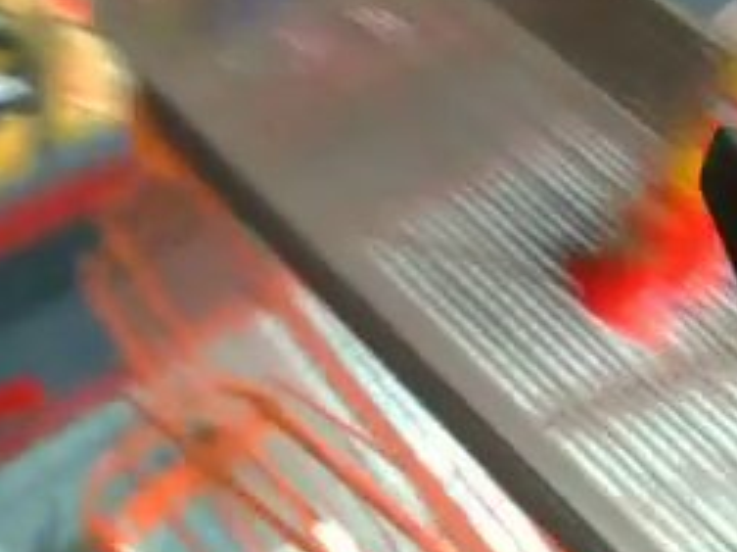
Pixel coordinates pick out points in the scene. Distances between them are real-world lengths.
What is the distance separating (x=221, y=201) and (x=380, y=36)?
188mm

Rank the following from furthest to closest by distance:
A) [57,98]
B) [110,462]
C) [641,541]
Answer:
[110,462], [57,98], [641,541]

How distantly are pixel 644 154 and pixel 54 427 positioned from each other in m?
0.736

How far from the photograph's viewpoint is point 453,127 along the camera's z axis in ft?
1.986

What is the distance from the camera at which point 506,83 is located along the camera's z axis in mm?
641

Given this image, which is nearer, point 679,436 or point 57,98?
point 679,436

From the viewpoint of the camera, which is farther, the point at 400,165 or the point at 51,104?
the point at 51,104

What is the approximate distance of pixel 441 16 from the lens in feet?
2.163

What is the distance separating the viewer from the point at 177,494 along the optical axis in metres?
1.095

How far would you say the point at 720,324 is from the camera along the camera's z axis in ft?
1.920

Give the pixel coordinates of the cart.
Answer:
[218,503]

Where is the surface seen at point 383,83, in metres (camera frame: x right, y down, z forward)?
(0.007, -0.124, 0.608)

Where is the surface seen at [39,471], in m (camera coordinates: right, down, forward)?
(-0.397, 0.232, 1.134)

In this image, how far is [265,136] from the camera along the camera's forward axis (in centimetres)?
55.8

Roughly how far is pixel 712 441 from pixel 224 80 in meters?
0.340

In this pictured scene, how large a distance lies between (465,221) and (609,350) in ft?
0.349

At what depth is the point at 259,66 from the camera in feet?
1.921

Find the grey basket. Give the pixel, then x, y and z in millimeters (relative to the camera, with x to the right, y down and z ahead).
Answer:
(456,239), at (47, -22, 559)

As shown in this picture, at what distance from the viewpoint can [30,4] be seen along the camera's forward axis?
772 mm
